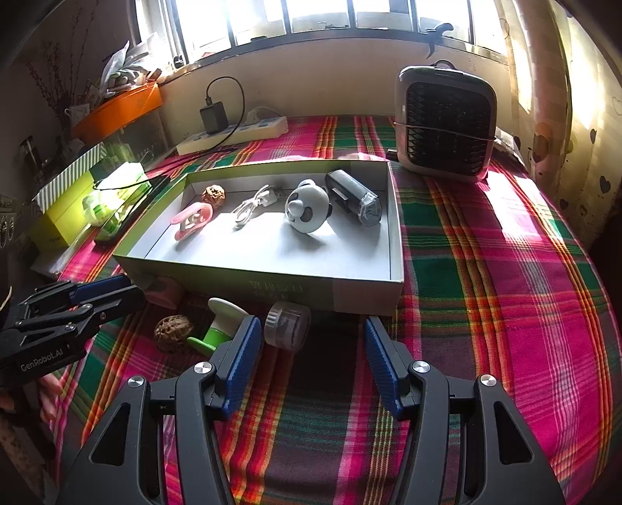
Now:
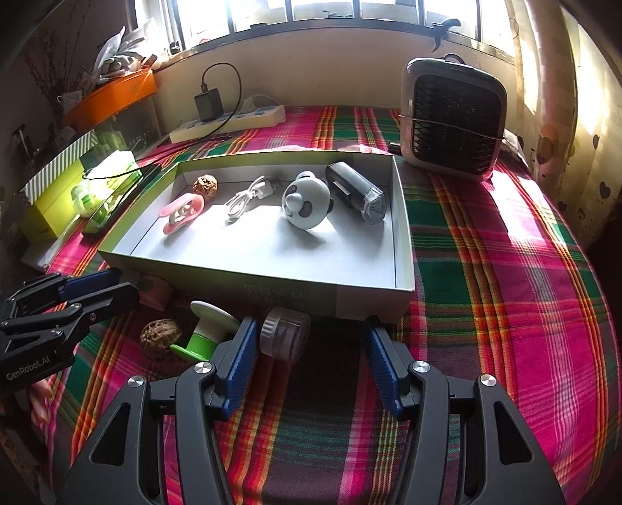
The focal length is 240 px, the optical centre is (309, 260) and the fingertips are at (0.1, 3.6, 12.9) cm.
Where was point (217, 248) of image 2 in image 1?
[226, 251]
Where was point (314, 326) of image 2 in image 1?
[315, 319]
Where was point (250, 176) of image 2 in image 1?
[255, 185]
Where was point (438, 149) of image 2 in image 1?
[432, 153]
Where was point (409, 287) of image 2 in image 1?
[400, 278]
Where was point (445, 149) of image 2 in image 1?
[439, 153]
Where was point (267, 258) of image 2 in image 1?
[271, 259]
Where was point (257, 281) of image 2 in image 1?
[262, 278]
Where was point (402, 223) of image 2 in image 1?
[395, 224]
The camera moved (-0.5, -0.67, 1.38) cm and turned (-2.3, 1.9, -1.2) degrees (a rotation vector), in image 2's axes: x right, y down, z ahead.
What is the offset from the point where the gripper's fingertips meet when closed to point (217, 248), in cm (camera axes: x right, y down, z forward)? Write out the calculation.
In image 1: (226, 251)
Lens distortion: small
With the camera's turn undone = (226, 251) rotated by (2.3, -1.9, 1.2) degrees = (217, 239)
Parallax in y = 239 − 248 = -9 px, too small to triangulate
Depth ≈ 18.3 cm
Right of the camera ≈ -7.4 cm
Down from the camera ≈ -0.9 cm
From the fingertips = (right, down, depth) − fingertips = (-7.4, -0.9, 18.3) − (0.1, 3.6, 12.9) = (-7.5, -4.5, 5.4) cm
Between the fingers? no
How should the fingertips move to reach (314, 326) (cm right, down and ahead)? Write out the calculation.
In image 1: (315, 319)
Lens distortion: small
With the camera's turn undone = (315, 319) rotated by (2.3, -1.9, 1.2) degrees = (306, 309)
Parallax in y = 309 − 326 = -17 px
Pixels from centre = 309 − 260 = 49 px
Depth = (focal length × move down − pixels from centre × move ahead) ÷ parallax = (240 × (-0.67) − 49 × 1.38) ÷ (-17) = (-160.8 − 67.62) ÷ (-17) = -228.42 ÷ (-17) = 13.4 cm
Right of the camera = (x − centre x) × depth ÷ focal length = (314 − 309) × 13.4 ÷ 240 = 0.3 cm
Down from the camera = (y − centre y) × depth ÷ focal length = (326 − 260) × 13.4 ÷ 240 = 3.7 cm
From the fingertips = (right, down, depth) − fingertips = (0.3, 3.7, 13.4) − (0.1, 3.6, 12.9) = (0.2, 0.1, 0.5) cm
Between the fingers? maybe
